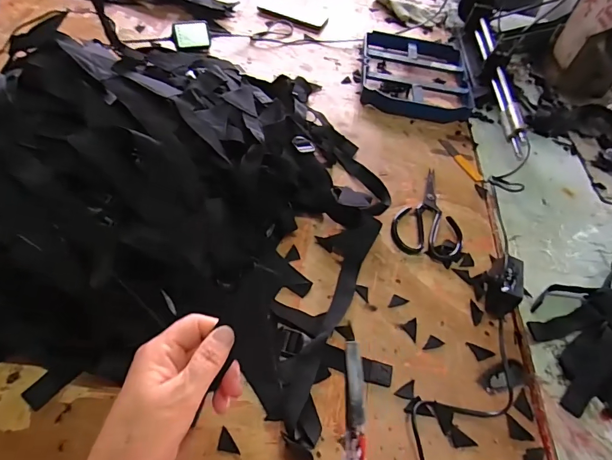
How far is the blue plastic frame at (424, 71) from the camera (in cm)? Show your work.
Edge pixels: (360, 69), (472, 91)
Real span ≈ 23.6 cm
Span in pixels = √((472 − 360)² + (91 − 69)²) = 114 px
Focal length ≈ 400 px
Distance from the camera = focal length × real span ÷ span in pixels = 400 × 23.6 ÷ 114 = 82.8 cm
